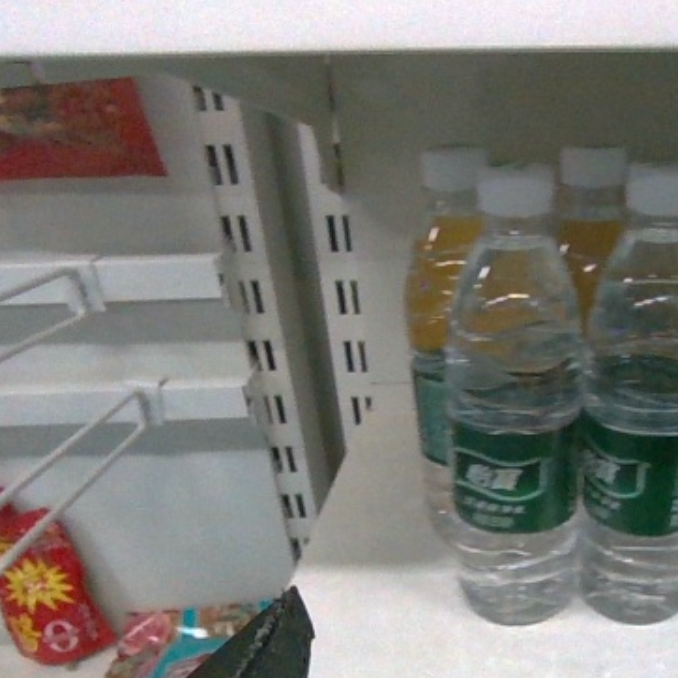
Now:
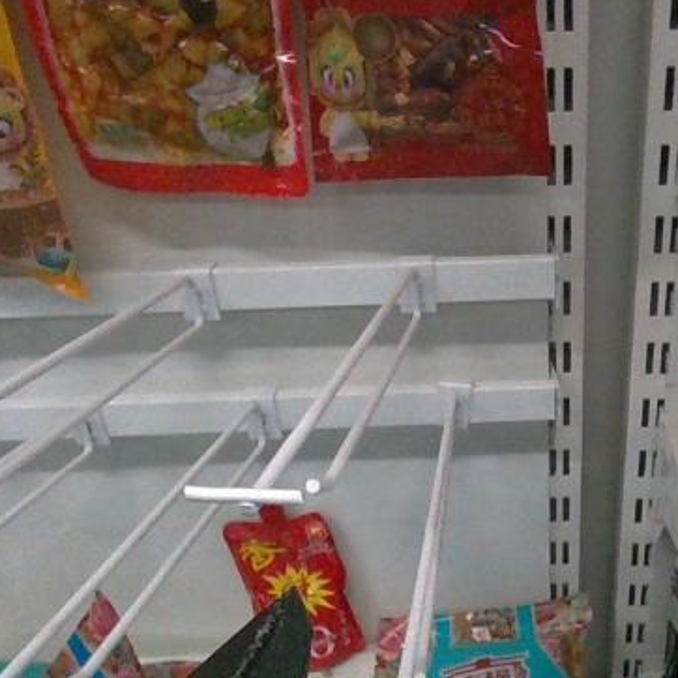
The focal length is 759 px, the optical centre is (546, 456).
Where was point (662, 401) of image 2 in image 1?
[369, 399]
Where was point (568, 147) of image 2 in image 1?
[227, 146]
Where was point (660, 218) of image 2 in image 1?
[330, 216]
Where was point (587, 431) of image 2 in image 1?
[310, 430]
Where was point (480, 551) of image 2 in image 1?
[220, 547]
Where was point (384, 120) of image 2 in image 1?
out of view
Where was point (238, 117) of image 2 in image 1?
out of view
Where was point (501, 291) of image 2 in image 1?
[167, 290]
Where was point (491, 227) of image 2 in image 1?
[161, 227]
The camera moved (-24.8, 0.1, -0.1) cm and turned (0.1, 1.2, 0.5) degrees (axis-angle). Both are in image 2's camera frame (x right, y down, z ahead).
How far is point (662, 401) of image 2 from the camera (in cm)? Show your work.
In image 1: (369, 399)
Lens distortion: small
Corrected for the turn = (369, 399) rotated by (-0.1, -1.2, -0.5) degrees = (352, 402)
Parallax in x = 352 - 662 = -310 px
Pixels from centre = 352 - 546 = -194 px
Depth = (focal length * move right - pixels from centre * move ahead) / parallax = (759 * (-24.8) - (-194) * (-0.1)) / (-310) = (-18823.2 - 19.4) / (-310) = -18842.6 / (-310) = 60.8 cm
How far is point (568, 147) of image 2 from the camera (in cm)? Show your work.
In image 1: (227, 146)
Lens distortion: small
Corrected for the turn = (227, 146) rotated by (-0.1, -1.2, -0.5) degrees = (206, 148)
Parallax in x = 206 - 568 = -362 px
Pixels from centre = 206 - 546 = -340 px
Depth = (focal length * move right - pixels from centre * move ahead) / parallax = (759 * (-24.8) - (-340) * (-0.1)) / (-362) = (-18823.2 - 34) / (-362) = -18857.2 / (-362) = 52.1 cm
